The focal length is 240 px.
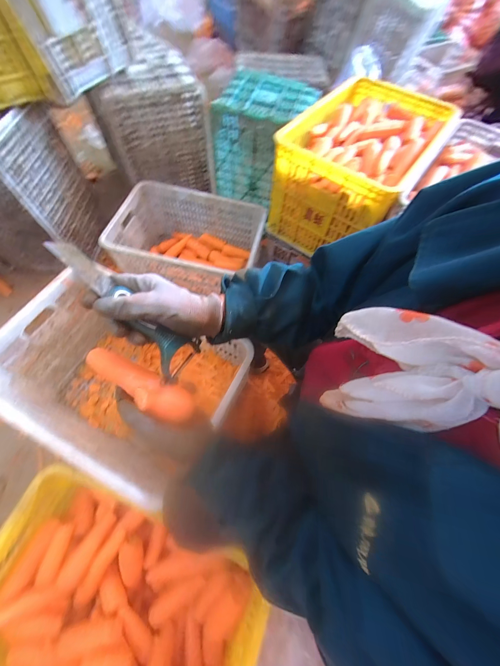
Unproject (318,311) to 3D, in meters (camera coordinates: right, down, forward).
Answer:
(0.095, -0.031, 0.337)

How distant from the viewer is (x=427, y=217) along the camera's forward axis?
0.21 m

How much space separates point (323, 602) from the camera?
0.21 m

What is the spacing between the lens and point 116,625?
0.51 metres

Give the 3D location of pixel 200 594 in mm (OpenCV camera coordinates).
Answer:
(-114, 599, 555)

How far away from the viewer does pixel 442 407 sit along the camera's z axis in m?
0.15

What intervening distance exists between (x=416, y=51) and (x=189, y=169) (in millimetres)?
1480

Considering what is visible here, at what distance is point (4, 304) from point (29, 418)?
885 millimetres

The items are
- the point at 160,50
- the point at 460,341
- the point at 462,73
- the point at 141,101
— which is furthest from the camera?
the point at 462,73

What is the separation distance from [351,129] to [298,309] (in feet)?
2.53

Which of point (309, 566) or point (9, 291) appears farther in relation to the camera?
point (9, 291)

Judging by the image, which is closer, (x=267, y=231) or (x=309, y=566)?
(x=309, y=566)

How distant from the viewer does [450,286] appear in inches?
7.05

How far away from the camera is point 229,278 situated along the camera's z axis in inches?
13.20

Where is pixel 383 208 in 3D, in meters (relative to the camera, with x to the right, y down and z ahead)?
(0.344, -0.322, 0.625)

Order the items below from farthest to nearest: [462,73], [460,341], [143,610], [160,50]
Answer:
[462,73] > [160,50] > [143,610] > [460,341]

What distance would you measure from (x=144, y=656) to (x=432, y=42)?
119.63 inches

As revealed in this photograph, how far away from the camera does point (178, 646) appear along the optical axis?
54.4 cm

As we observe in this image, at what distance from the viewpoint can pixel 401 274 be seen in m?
0.23

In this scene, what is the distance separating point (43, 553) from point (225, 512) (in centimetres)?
57.5

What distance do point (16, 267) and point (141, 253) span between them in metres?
0.77

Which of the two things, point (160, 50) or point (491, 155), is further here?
point (160, 50)

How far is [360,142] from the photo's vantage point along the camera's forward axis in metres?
0.70
